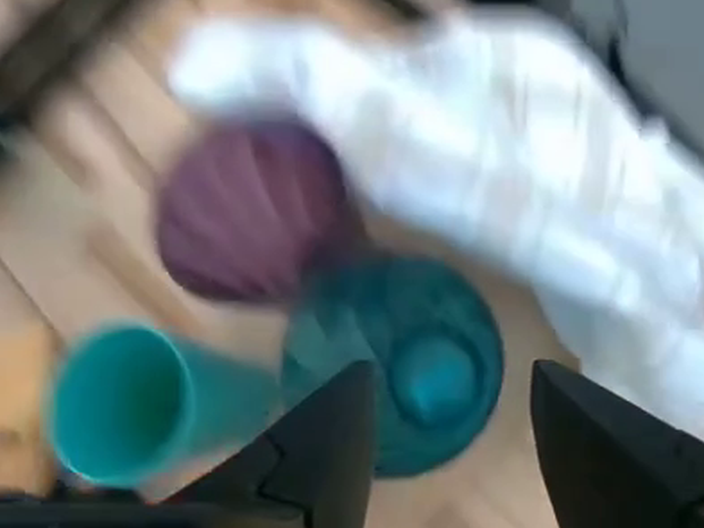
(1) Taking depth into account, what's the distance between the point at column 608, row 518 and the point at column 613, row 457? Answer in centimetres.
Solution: roughly 0.9 centimetres
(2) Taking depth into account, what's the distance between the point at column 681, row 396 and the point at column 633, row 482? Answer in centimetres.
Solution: roughly 22.0 centimetres
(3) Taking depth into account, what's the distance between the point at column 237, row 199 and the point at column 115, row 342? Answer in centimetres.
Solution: roughly 10.4 centimetres
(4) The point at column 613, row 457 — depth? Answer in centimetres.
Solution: I'd estimate 7.1 centimetres.
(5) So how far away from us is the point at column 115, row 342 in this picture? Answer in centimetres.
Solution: The point at column 115, row 342 sits about 30.6 centimetres away.
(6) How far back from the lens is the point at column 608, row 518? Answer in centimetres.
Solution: 7.3 centimetres, roughly.
